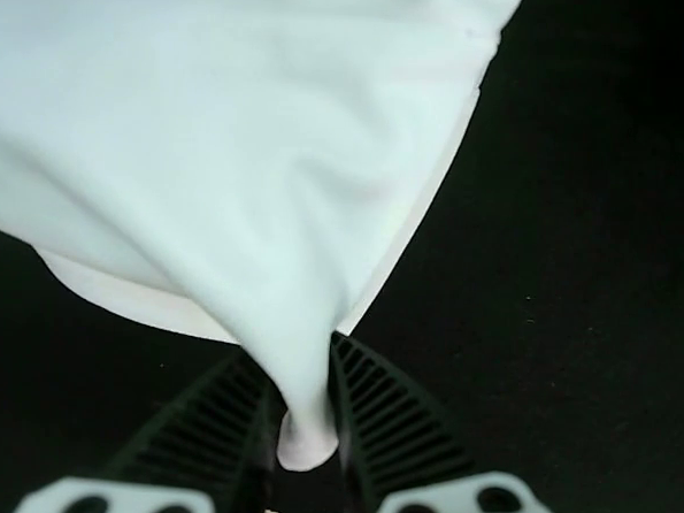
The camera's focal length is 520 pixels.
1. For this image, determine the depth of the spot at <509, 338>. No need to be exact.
About 18 cm
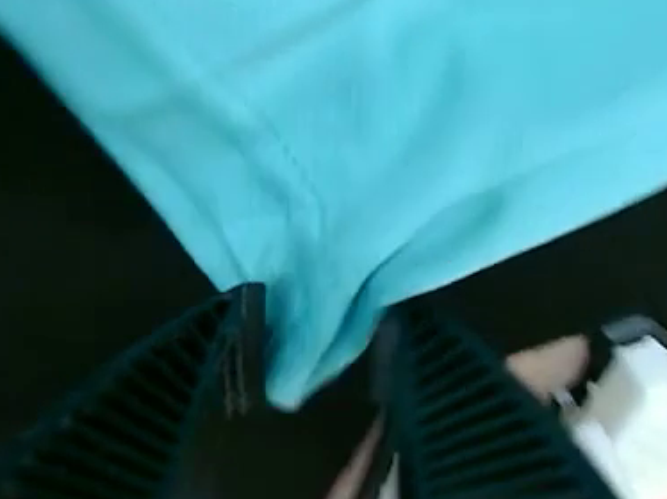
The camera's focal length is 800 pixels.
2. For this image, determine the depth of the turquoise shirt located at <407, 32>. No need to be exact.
About 14 cm
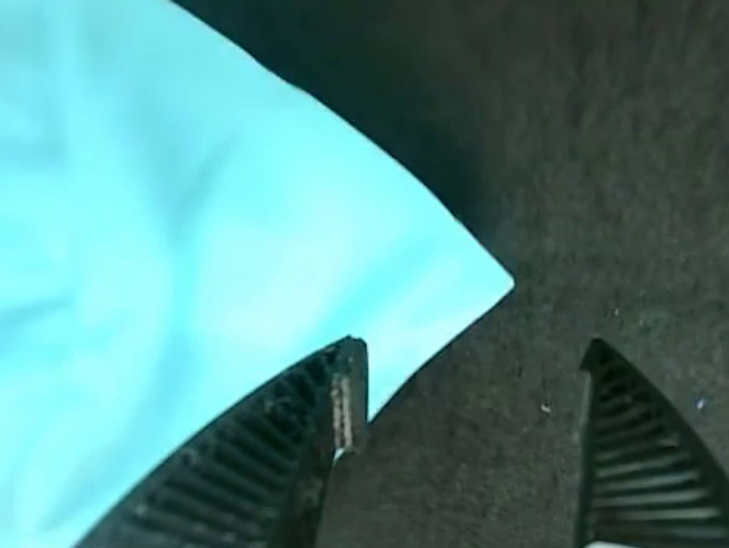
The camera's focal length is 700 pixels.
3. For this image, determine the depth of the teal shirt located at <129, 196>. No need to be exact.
About 15 cm
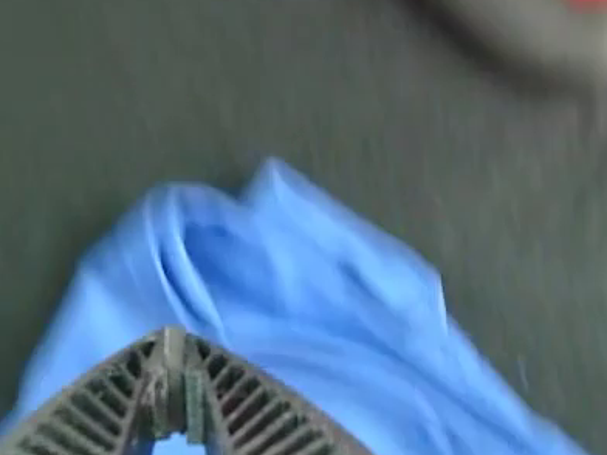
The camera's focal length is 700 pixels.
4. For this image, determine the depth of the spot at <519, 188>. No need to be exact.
About 18 cm
